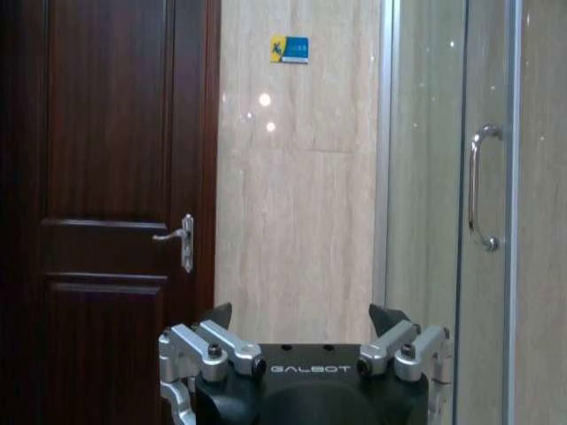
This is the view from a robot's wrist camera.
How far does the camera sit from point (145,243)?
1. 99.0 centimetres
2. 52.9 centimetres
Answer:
1
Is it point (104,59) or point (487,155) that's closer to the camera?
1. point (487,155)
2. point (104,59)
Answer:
1
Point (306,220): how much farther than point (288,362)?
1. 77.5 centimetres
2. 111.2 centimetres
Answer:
1
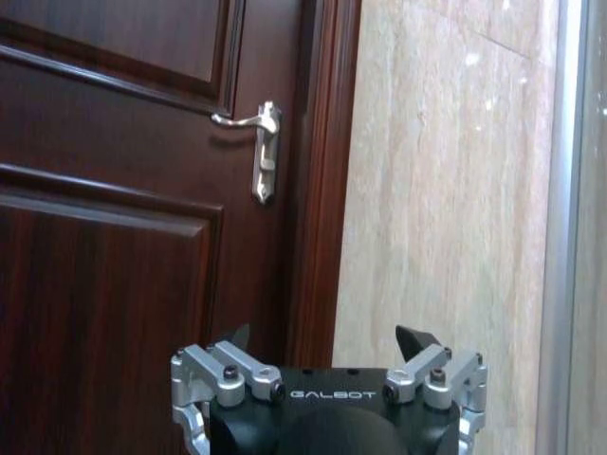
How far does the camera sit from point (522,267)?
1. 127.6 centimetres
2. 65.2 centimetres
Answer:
2
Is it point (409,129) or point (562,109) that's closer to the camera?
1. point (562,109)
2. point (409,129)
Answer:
2
